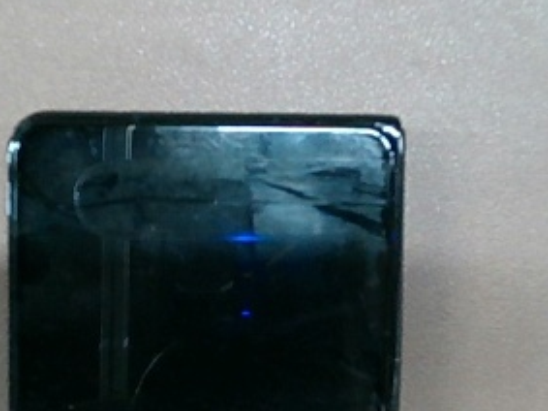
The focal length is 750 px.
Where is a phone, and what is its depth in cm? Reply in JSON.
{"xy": [206, 262], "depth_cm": 13.0}
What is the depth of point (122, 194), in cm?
12.9
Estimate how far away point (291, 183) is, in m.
0.13
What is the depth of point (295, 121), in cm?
12.9
